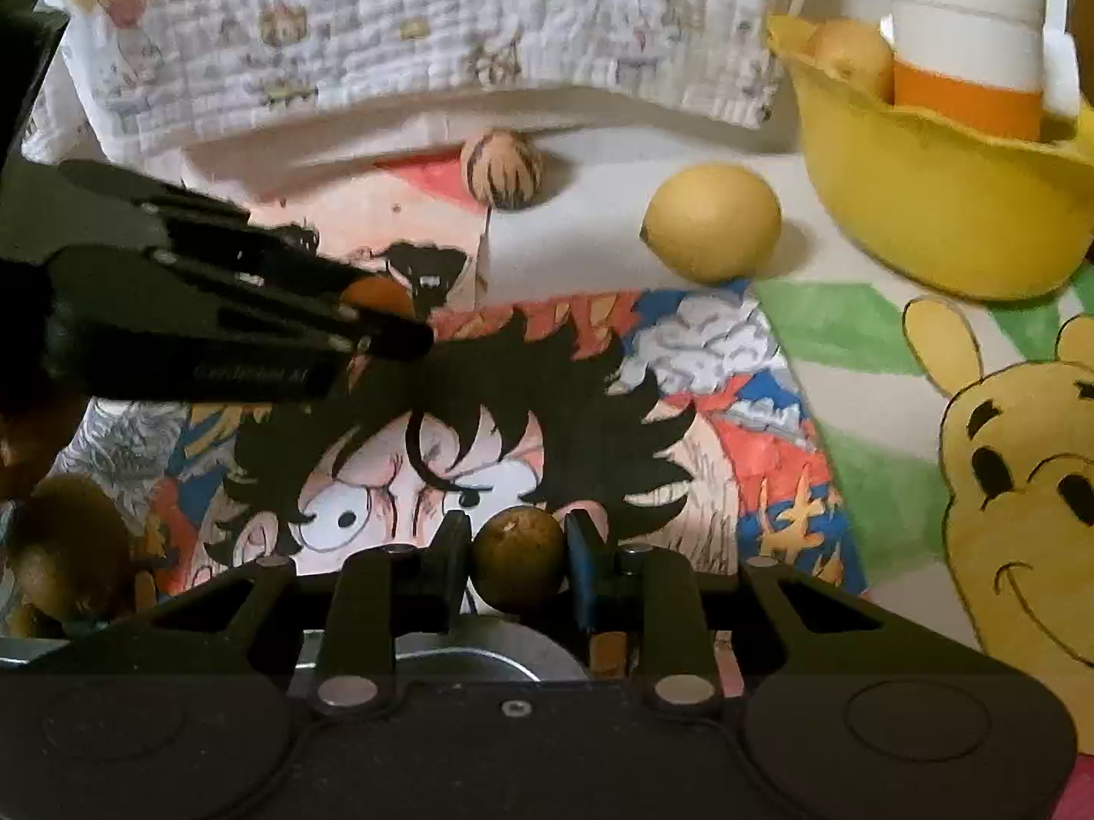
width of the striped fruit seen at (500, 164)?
around 2 inches
